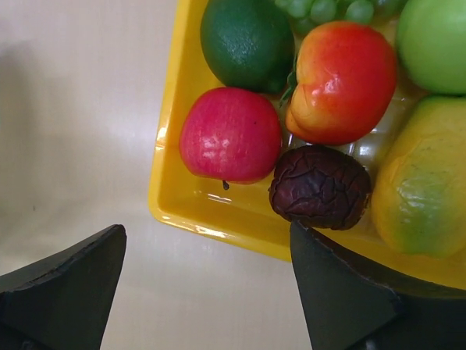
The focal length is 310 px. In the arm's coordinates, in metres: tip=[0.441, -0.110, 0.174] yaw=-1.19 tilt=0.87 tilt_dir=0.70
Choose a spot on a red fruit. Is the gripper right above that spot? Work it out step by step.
Red fruit: pixel (230, 141)
Where the gripper would land: (266, 201)
Error right in the picture ≈ -0.009 m
Error up in the picture ≈ 0.049 m
Picture right, in the arm's axes = (cos(yaw), sin(yaw)) = (cos(-1.19), sin(-1.19)) = (0.372, -0.928)
Picture up, in the arm's axes = (-sin(yaw), cos(yaw)) = (0.928, 0.372)
Move = error right · picture right + error up · picture up = -0.009 · (0.372, -0.928) + 0.049 · (0.928, 0.372) = (0.042, 0.027) m
Goal = tip + move = (0.441, -0.110) + (0.042, 0.027) = (0.483, -0.083) m
Length of the move = √(0.042² + 0.027²) = 0.050 m
Lined up (within 0.02 m)? 0.050 ≥ 0.02, so no
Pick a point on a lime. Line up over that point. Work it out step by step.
Lime: pixel (246, 34)
Where the gripper would land: (266, 201)
Error right in the picture ≈ -0.001 m
Error up in the picture ≈ 0.122 m
Picture right, in the arm's axes = (cos(yaw), sin(yaw)) = (cos(-1.19), sin(-1.19)) = (0.372, -0.928)
Picture up, in the arm's axes = (-sin(yaw), cos(yaw)) = (0.928, 0.372)
Move = error right · picture right + error up · picture up = -0.001 · (0.372, -0.928) + 0.122 · (0.928, 0.372) = (0.113, 0.046) m
Goal = tip + move = (0.441, -0.110) + (0.113, 0.046) = (0.554, -0.064) m
Length of the move = √(0.113² + 0.046²) = 0.122 m
Lined up before moving (within 0.02 m)? 0.122 ≥ 0.02, so no
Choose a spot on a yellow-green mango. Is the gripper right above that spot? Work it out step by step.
Yellow-green mango: pixel (417, 203)
Where the gripper would land: (266, 201)
Error right in the picture ≈ 0.103 m
Error up in the picture ≈ 0.008 m
Picture right, in the arm's axes = (cos(yaw), sin(yaw)) = (cos(-1.19), sin(-1.19)) = (0.372, -0.928)
Picture up, in the arm's axes = (-sin(yaw), cos(yaw)) = (0.928, 0.372)
Move = error right · picture right + error up · picture up = 0.103 · (0.372, -0.928) + 0.008 · (0.928, 0.372) = (0.046, -0.093) m
Goal = tip + move = (0.441, -0.110) + (0.046, -0.093) = (0.487, -0.203) m
Length of the move = √(0.046² + (-0.093)²) = 0.104 m
Lined up (within 0.02 m)? 0.104 ≥ 0.02, so no
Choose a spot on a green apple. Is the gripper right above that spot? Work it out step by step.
Green apple: pixel (432, 25)
Where the gripper would land: (266, 201)
Error right in the picture ≈ 0.108 m
Error up in the picture ≈ 0.108 m
Picture right, in the arm's axes = (cos(yaw), sin(yaw)) = (cos(-1.19), sin(-1.19)) = (0.372, -0.928)
Picture up, in the arm's axes = (-sin(yaw), cos(yaw)) = (0.928, 0.372)
Move = error right · picture right + error up · picture up = 0.108 · (0.372, -0.928) + 0.108 · (0.928, 0.372) = (0.140, -0.060) m
Goal = tip + move = (0.441, -0.110) + (0.140, -0.060) = (0.581, -0.170) m
Length of the move = √(0.140² + (-0.060)²) = 0.152 m
Lined up (within 0.02 m)? 0.152 ≥ 0.02, so no
